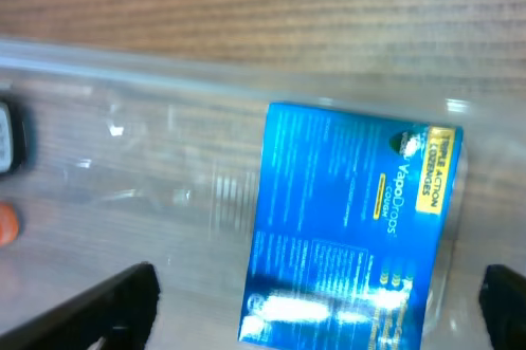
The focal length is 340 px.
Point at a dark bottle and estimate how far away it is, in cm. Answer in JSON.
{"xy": [3, 137], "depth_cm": 19.6}
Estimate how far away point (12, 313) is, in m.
0.226
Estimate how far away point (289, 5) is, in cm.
17.1
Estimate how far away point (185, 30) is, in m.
0.181
